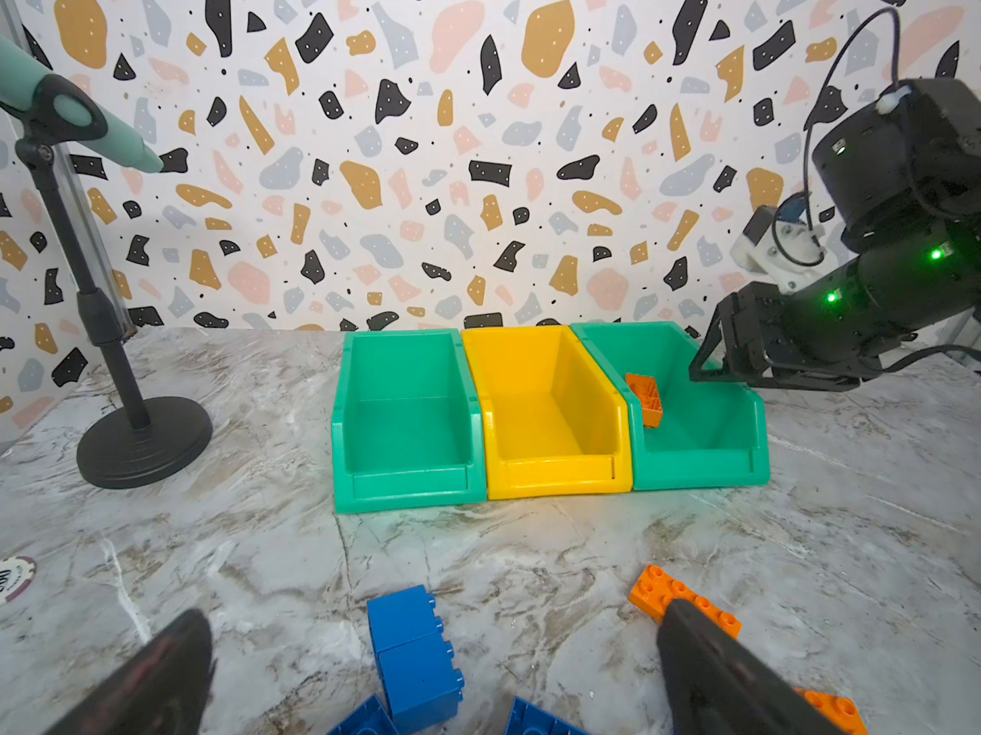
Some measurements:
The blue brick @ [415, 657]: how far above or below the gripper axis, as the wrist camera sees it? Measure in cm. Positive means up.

-16.6

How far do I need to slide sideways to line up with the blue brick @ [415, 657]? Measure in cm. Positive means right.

-1.1

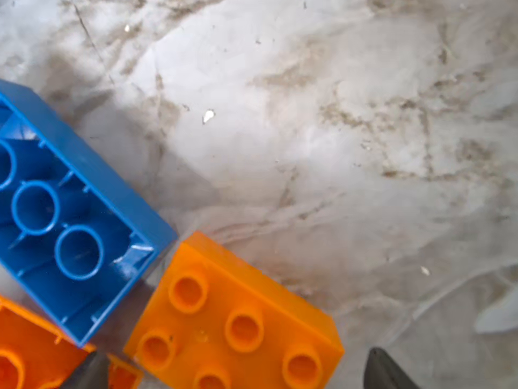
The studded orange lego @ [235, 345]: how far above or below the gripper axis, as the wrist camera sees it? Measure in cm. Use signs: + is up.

+1.2

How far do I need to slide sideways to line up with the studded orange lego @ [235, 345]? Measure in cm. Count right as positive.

-0.1

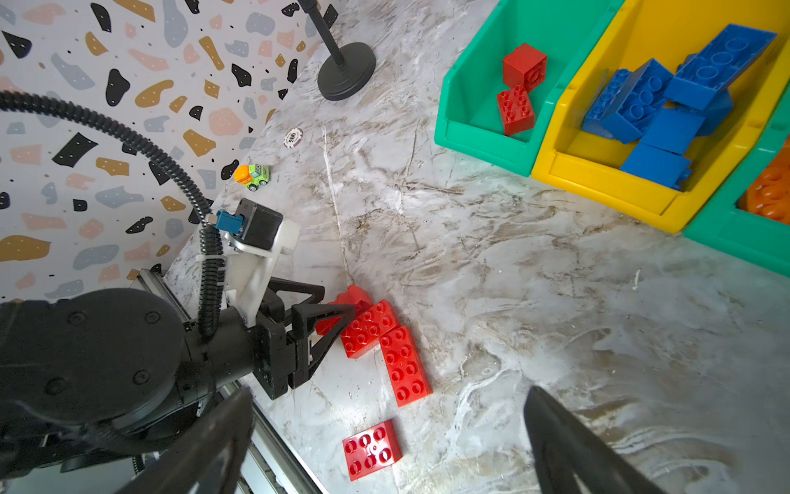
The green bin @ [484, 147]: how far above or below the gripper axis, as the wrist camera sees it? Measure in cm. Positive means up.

+4.3

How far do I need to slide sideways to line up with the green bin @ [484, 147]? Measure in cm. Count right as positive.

+10.1

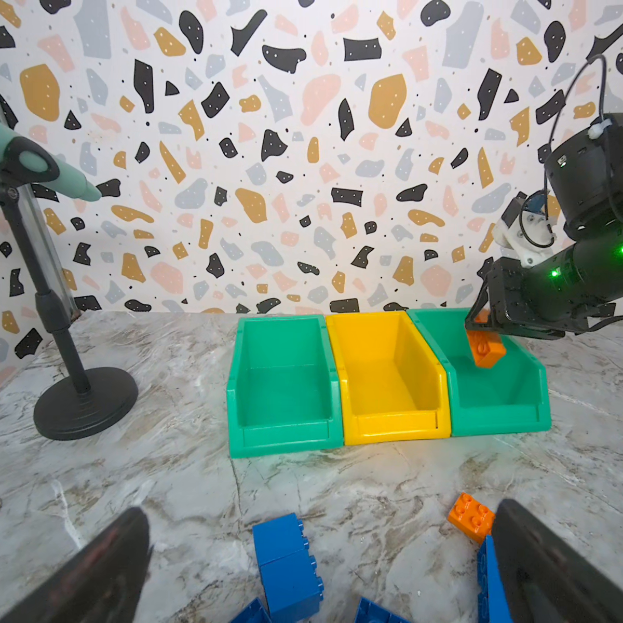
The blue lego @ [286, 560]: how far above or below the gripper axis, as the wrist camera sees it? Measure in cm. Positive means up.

-19.1

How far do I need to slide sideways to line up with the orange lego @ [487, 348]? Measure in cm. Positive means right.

+20.6

